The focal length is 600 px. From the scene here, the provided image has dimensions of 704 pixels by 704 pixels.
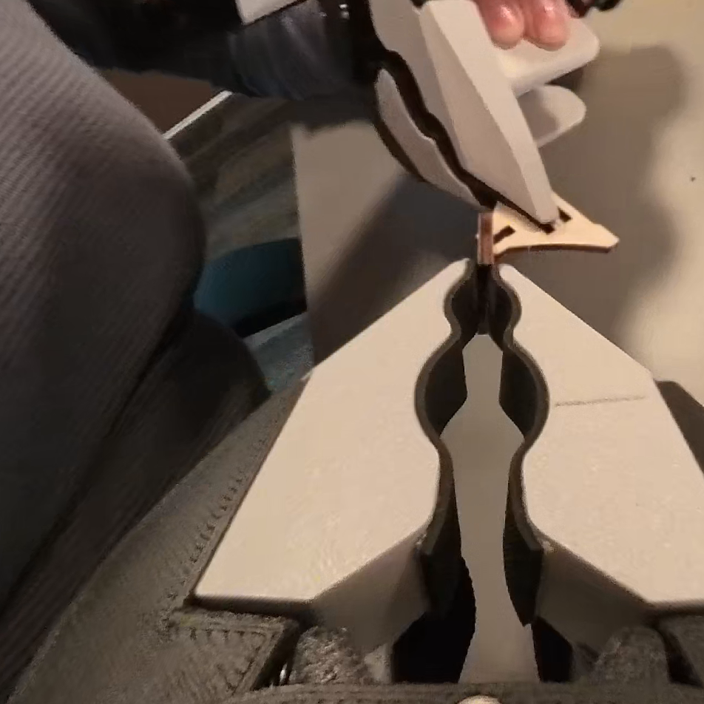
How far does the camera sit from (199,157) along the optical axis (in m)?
2.475

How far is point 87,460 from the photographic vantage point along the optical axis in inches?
9.87

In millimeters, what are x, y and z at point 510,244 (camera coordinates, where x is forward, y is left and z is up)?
(141, -40, 27)

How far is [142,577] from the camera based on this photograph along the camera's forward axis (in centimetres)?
7.5

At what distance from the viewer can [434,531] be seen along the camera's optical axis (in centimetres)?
7.3

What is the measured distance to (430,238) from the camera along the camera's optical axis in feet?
0.799

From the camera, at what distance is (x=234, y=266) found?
1.631ft

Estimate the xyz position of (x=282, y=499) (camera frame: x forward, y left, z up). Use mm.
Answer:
(81, 8, -18)

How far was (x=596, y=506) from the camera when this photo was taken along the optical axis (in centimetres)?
7.1

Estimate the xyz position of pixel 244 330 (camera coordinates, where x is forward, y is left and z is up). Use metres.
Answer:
(0.471, 0.073, 0.019)

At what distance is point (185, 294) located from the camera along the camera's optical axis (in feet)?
1.019

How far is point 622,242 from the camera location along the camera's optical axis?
18.1 cm
